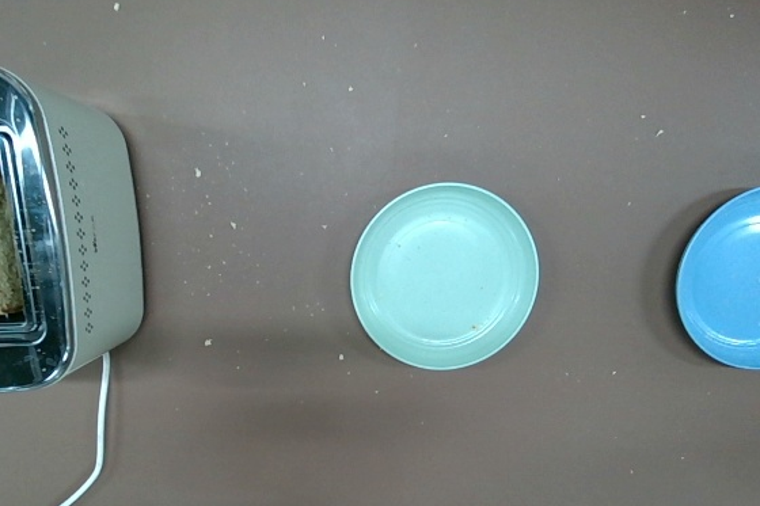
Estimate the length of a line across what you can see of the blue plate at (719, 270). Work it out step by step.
Physical span ≈ 16.0 cm
Opposite edges: (717, 210), (717, 358)
Span in pixels = 358 - 210 = 148 px
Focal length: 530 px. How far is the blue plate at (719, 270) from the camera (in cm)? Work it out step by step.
Distance from the camera = focal length × physical span / span in pixels = 530 × 16.0 / 148 = 57.3 cm
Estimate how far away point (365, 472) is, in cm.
62.7
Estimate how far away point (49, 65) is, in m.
0.535
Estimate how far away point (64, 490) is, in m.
0.638
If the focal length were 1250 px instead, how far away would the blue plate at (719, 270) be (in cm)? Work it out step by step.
Distance from the camera = focal length × physical span / span in pixels = 1250 × 16.0 / 148 = 135.1 cm
